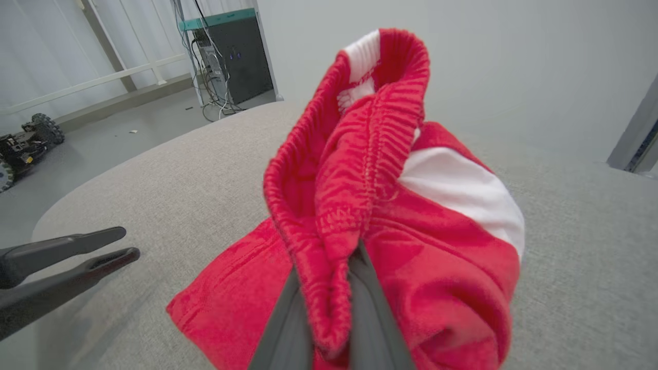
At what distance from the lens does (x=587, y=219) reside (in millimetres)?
188

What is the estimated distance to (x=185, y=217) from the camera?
0.264 meters

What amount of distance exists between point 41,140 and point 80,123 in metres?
0.250

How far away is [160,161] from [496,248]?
45.3 centimetres

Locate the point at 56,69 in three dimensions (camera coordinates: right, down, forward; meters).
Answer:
(-1.487, -0.630, 1.315)

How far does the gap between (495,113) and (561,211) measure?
369 millimetres

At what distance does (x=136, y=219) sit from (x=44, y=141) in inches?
58.81

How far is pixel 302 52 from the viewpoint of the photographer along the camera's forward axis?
0.749 metres

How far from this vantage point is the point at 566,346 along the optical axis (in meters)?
0.123

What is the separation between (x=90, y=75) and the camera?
1.455 m

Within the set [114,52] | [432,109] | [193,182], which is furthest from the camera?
[114,52]

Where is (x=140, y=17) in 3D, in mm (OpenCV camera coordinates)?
(-1104, -988, 1452)

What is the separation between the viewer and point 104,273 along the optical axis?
16.1cm

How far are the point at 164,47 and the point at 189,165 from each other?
5.545ft

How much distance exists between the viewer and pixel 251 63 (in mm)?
1287

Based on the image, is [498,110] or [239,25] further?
[239,25]

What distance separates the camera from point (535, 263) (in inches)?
6.33

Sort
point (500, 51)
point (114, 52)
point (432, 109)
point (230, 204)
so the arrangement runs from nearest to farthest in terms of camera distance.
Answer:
point (230, 204) < point (500, 51) < point (432, 109) < point (114, 52)

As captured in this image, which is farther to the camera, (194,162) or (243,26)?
(243,26)

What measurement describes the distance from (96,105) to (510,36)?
80.08 inches

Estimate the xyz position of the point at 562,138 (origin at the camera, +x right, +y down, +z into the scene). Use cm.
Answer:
(42.6, -8.2, 44.2)

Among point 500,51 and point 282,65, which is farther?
point 282,65

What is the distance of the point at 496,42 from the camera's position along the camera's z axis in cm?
43.6
